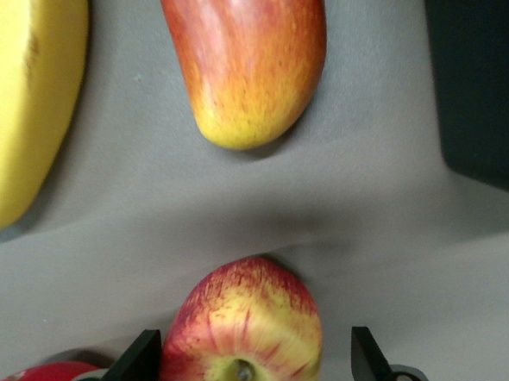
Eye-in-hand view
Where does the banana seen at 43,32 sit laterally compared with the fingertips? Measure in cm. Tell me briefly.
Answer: From here, 8.3 cm left.
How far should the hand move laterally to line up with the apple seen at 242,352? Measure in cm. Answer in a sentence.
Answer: It comes to 0.3 cm left.
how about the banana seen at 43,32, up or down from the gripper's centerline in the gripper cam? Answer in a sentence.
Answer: Move up in the image.
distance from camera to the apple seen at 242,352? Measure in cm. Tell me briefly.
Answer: Roughly 12.9 cm from the viewpoint.
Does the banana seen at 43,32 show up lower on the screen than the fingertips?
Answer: No.
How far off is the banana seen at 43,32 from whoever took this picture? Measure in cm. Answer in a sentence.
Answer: It's 13.1 cm away.
